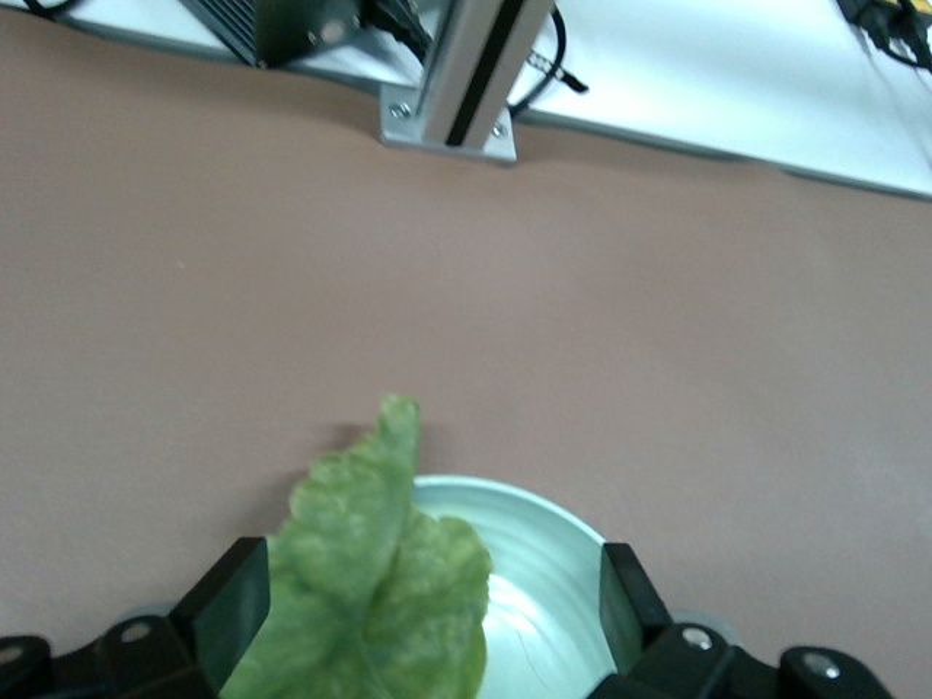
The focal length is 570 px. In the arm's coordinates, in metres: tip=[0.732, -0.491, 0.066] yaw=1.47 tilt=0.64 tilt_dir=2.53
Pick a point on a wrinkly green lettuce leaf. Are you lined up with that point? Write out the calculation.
Wrinkly green lettuce leaf: at (380, 583)
Spot straight below the gripper: (400, 581)
Offset right in the picture ≈ -0.010 m
Offset up in the picture ≈ -0.001 m
Picture right, in the arm's axes = (cos(yaw), sin(yaw)) = (cos(1.47), sin(1.47)) = (0.101, 0.995)
Picture up, in the arm's axes = (-sin(yaw), cos(yaw)) = (-0.995, 0.101)
Move = offset right × picture right + offset up × picture up = -0.010 × (0.101, 0.995) + (-0.001) × (-0.995, 0.101) = (0.000, -0.010) m
New position = tip + move = (0.732, -0.491) + (0.000, -0.010) = (0.732, -0.501) m
Length of the move = √(0.000² + (-0.010)²) = 0.010 m
Lined up (within 0.02 m)? 0.010 < 0.02, so yes
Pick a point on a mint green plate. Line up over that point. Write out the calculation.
Mint green plate: at (548, 648)
Spot straight below the gripper: (400, 581)
Offset right in the picture ≈ 0.064 m
Offset up in the picture ≈ -0.024 m
Picture right, in the arm's axes = (cos(yaw), sin(yaw)) = (cos(1.47), sin(1.47)) = (0.101, 0.995)
Picture up, in the arm's axes = (-sin(yaw), cos(yaw)) = (-0.995, 0.101)
Move = offset right × picture right + offset up × picture up = 0.064 × (0.101, 0.995) + (-0.024) × (-0.995, 0.101) = (0.030, 0.061) m
New position = tip + move = (0.732, -0.491) + (0.030, 0.061) = (0.762, -0.430) m
Length of the move = √(0.030² + 0.061²) = 0.068 m
Lined up already (within 0.02 m)? 0.068 ≥ 0.02, so no
